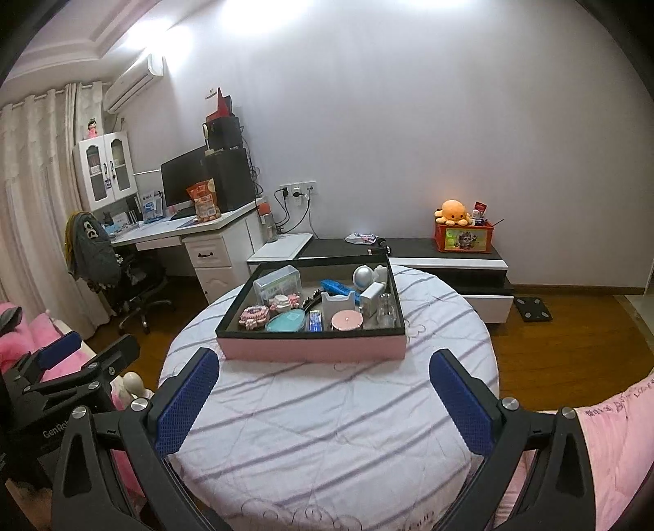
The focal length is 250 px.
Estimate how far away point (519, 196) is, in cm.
116.5
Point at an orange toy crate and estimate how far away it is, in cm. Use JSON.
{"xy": [455, 238], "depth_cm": 122.8}
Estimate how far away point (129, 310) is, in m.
1.861
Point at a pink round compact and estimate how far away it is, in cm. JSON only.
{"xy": [348, 320], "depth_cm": 34.5}
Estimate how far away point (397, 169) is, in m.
1.333
